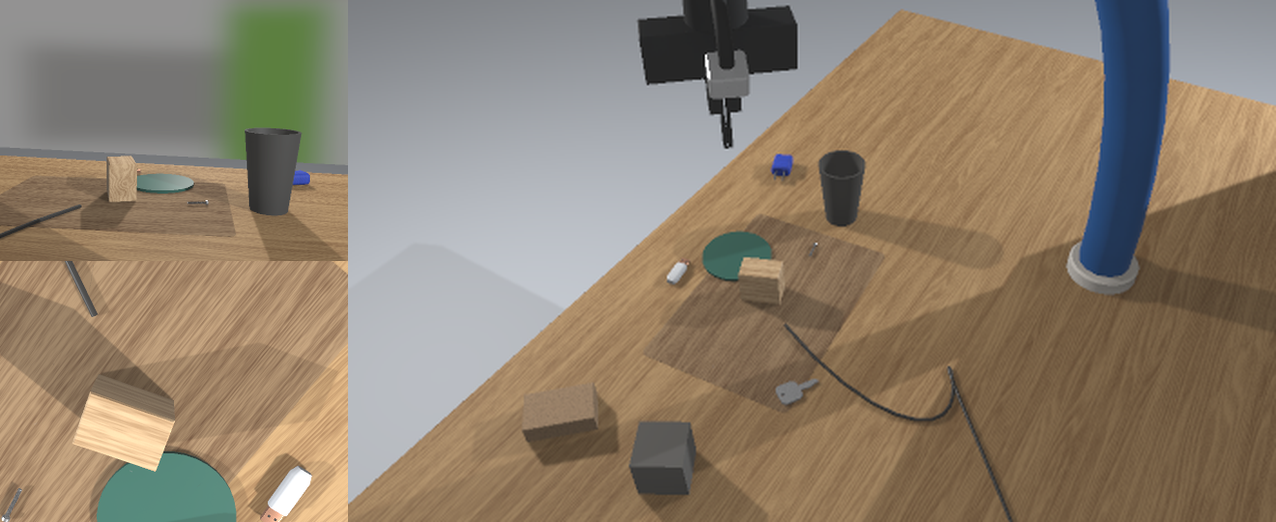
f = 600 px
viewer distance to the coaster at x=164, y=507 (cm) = 41.5
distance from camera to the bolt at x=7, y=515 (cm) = 41.5
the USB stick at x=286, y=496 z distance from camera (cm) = 40.9
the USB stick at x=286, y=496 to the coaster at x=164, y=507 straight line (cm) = 8.4
